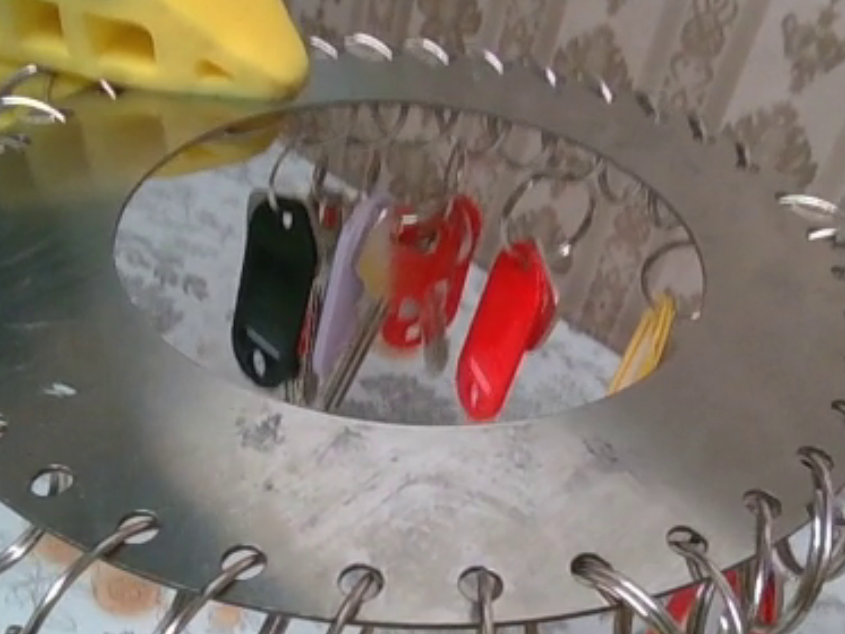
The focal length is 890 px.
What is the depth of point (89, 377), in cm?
10.4
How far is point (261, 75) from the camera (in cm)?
15.5
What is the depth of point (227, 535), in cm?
9.0
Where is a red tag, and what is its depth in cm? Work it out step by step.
Position in the image: (510, 306)
Endpoints: (474, 320), (533, 342)
Size in pixels = √((533 - 474)² + (342 - 320)²) = 63 px
Real size ≈ 1.4 cm
Distance from the camera = focal length · real size / size in pixels = 890 · 1.4 / 63 = 19.8 cm
